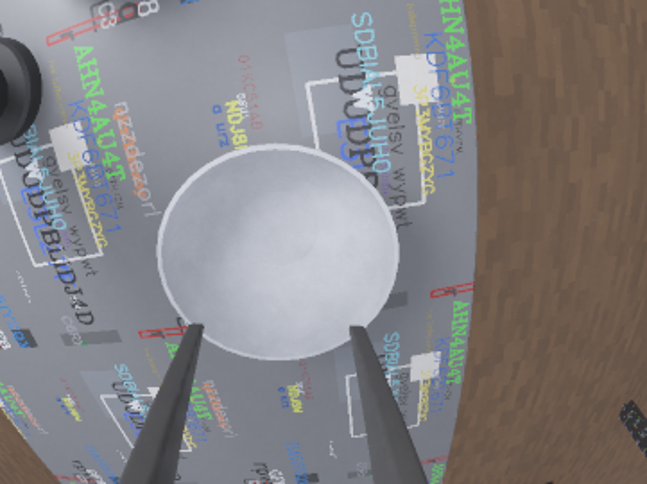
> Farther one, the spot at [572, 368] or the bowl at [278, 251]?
spot at [572, 368]
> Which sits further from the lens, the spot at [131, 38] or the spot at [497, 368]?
spot at [497, 368]
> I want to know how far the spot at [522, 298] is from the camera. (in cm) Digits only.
142.9
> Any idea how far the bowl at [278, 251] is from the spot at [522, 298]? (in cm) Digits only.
140.0
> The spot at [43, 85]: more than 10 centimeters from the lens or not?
Yes.
